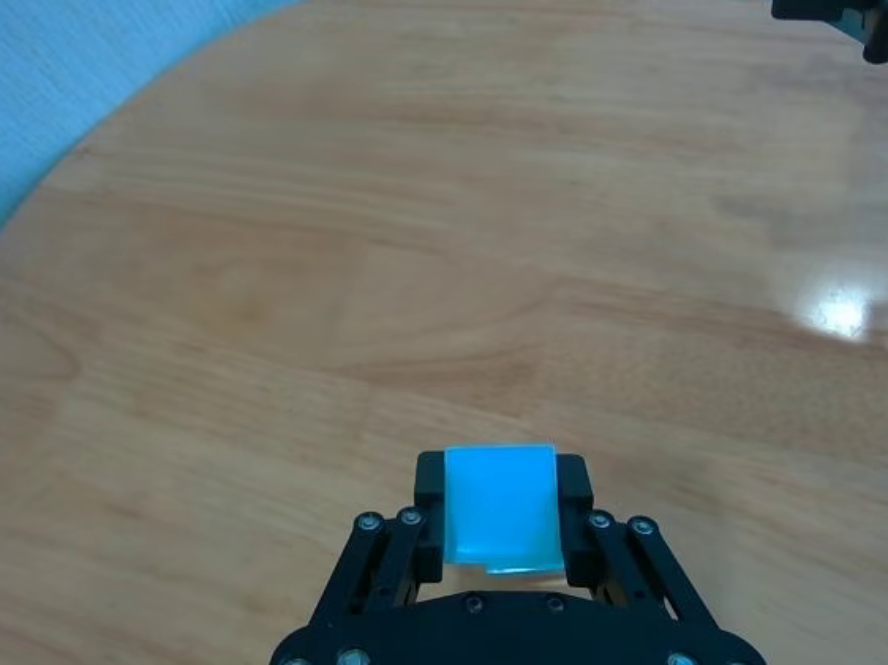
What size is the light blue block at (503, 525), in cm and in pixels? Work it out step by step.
True span ≈ 3.1 cm
Edge pixels: (501, 446), (505, 572)
Apparent span = sqrt((505 - 501)^2 + (572 - 446)^2) = 126 px
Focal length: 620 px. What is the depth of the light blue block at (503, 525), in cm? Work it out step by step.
Depth = focal length * true span / apparent span = 620 * 3.1 / 126 = 15.3 cm
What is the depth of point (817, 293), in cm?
28.1
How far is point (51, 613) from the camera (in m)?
0.281
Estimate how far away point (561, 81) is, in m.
0.360
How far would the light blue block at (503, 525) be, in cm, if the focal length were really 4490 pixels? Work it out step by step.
Depth = focal length * true span / apparent span = 4490 * 3.1 / 126 = 110.5 cm
